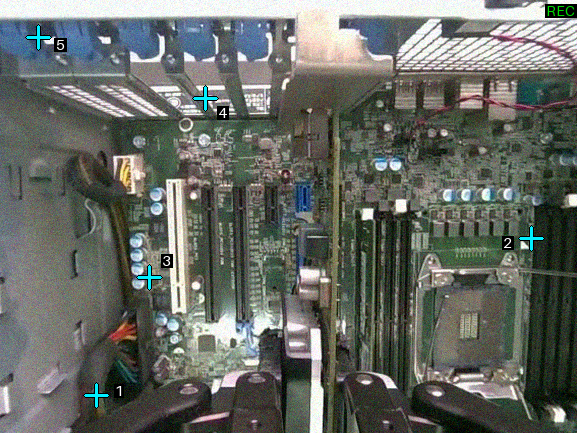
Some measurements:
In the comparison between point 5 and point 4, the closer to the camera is point 5.
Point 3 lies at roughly 263 mm from the camera.
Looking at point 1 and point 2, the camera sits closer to point 1.
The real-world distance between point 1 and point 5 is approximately 167 mm.
